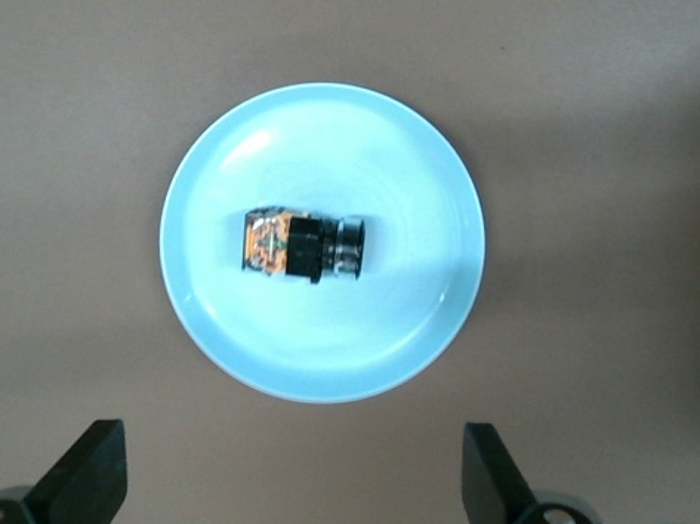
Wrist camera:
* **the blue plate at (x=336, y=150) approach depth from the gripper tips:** 17.4 cm.
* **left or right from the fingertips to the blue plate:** Right.
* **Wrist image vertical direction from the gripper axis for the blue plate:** Up.
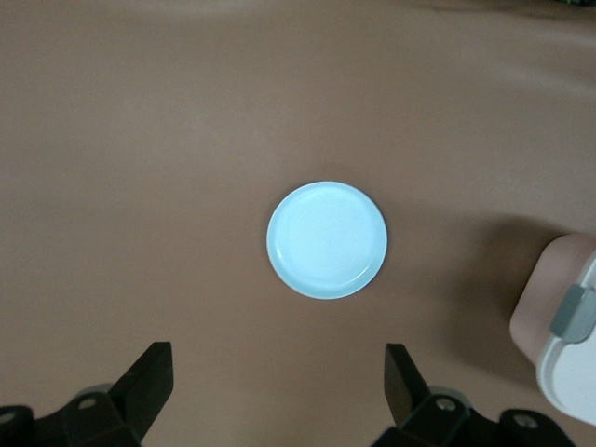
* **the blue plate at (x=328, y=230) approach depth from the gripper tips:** 41.2 cm.
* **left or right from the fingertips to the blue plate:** Right.
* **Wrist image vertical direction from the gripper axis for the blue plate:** Up.
